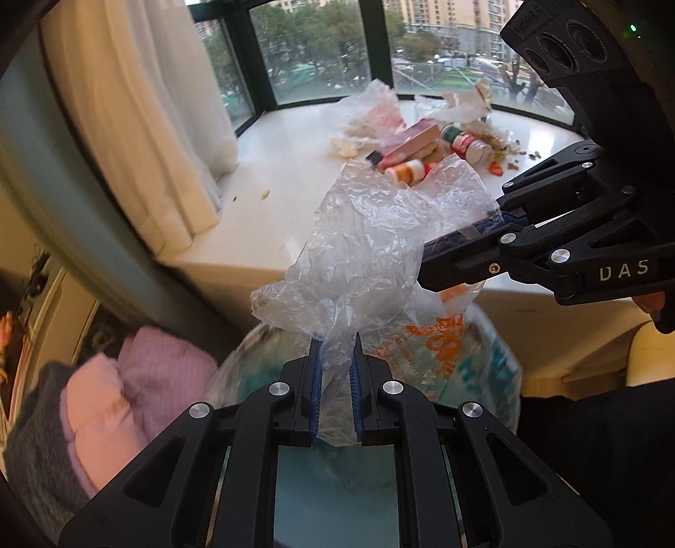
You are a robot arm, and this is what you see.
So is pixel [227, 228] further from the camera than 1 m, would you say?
no

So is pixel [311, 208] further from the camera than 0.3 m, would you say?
yes

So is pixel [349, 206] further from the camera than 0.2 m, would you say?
no

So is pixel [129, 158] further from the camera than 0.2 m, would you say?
yes

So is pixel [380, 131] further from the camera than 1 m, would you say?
no

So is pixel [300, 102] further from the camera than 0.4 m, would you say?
yes

